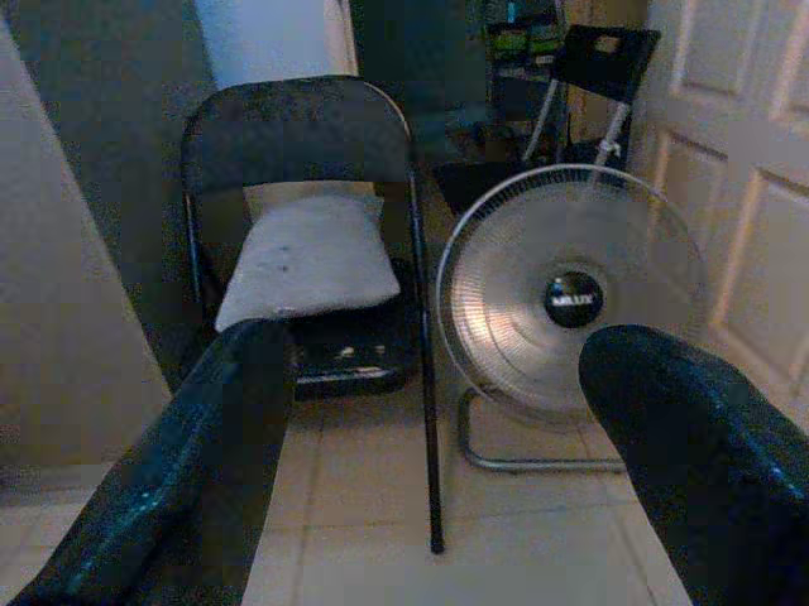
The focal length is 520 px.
Operator: Width across the pillow, please.
Robot: roughly 242 mm
